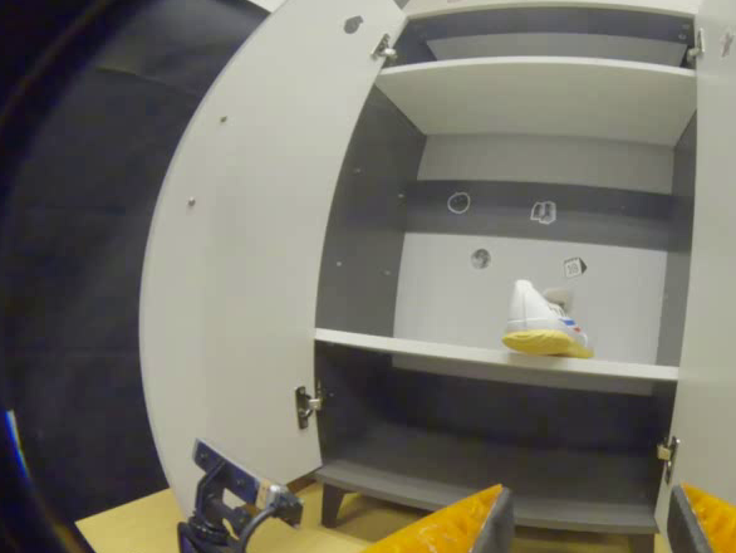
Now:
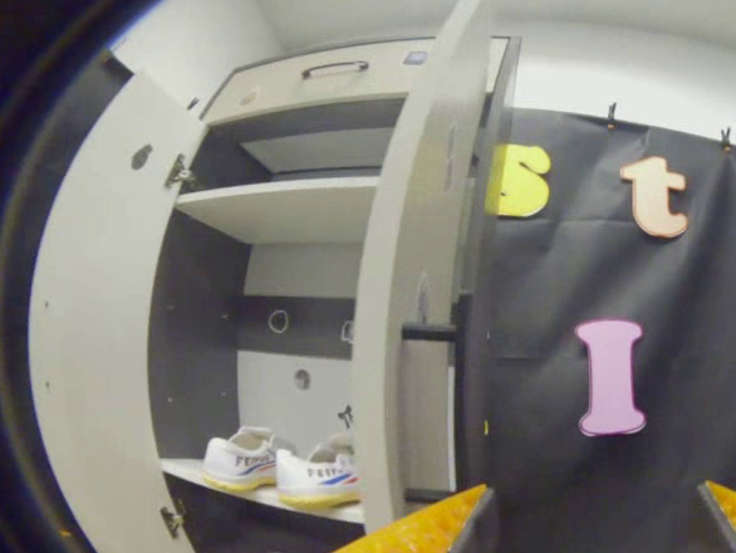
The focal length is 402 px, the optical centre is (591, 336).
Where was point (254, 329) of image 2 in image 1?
[427, 210]
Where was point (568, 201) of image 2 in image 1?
hidden
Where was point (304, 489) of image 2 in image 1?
[546, 321]
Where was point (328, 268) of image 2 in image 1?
[517, 156]
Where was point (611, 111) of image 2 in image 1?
out of view
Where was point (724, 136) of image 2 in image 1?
out of view
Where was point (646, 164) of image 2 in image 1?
out of view
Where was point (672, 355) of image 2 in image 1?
out of view
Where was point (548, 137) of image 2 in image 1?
hidden
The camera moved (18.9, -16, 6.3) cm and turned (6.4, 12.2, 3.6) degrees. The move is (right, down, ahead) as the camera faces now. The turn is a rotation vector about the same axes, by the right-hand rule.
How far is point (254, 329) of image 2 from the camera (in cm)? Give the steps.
In image 1: (427, 210)
Lens distortion: too large to triangulate
Depth by eye ≈ 58.7 cm
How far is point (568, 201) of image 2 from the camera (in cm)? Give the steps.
In image 1: hidden, so can't triangulate
Depth by eye ≈ 103.8 cm
